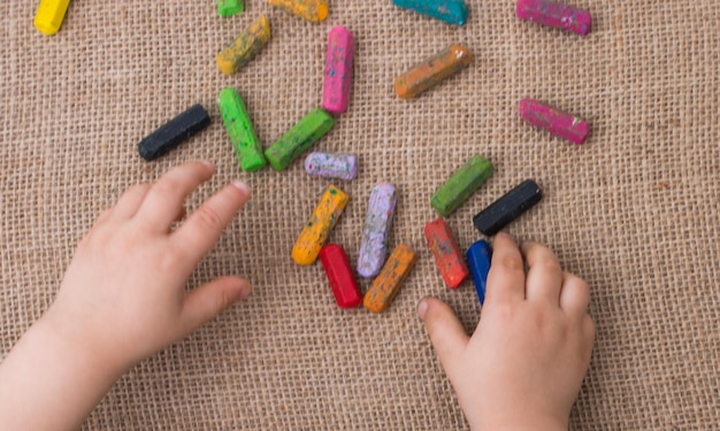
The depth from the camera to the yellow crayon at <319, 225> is 57.1 centimetres.
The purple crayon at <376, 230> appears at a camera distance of 57.0 centimetres.
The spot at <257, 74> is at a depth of 58.6 centimetres.
